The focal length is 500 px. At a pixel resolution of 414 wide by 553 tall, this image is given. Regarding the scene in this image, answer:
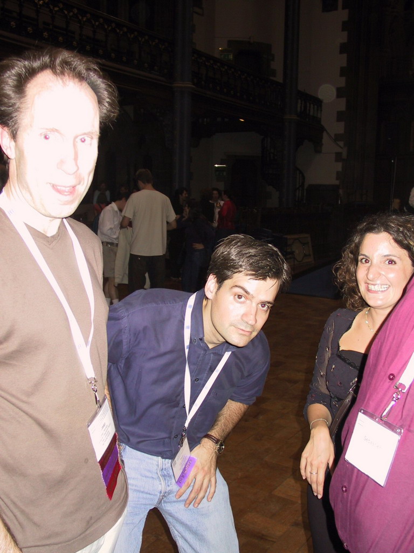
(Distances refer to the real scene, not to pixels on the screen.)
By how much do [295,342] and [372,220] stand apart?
13.1ft

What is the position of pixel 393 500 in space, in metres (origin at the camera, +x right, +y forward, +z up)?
(0.44, 1.18, -0.53)

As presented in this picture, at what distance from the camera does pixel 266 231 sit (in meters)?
9.23

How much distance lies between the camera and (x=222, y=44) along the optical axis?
1487 centimetres

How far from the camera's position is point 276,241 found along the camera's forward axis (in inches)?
380

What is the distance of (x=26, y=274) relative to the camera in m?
1.14

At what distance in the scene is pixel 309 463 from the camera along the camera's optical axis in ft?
5.86

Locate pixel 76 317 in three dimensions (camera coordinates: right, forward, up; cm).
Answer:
(-33, 127, -10)

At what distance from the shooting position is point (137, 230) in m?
5.96

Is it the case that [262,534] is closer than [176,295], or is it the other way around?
[176,295]

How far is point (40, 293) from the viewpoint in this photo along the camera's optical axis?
1.16 meters

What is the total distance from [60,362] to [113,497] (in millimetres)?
453

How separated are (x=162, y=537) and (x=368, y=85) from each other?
15728mm

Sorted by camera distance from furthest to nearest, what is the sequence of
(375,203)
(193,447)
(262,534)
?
(375,203) > (262,534) > (193,447)

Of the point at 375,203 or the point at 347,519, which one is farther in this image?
the point at 375,203

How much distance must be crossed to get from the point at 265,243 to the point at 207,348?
447mm

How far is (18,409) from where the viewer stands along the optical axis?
3.67 ft

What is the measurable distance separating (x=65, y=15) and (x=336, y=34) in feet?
34.0

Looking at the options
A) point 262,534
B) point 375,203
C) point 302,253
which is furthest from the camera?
point 375,203

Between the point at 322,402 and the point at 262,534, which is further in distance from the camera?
the point at 262,534

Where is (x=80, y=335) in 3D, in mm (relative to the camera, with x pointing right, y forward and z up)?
(-317, 1253, -147)

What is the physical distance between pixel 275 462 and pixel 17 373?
257 cm

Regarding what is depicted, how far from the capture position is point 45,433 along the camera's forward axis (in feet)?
3.80
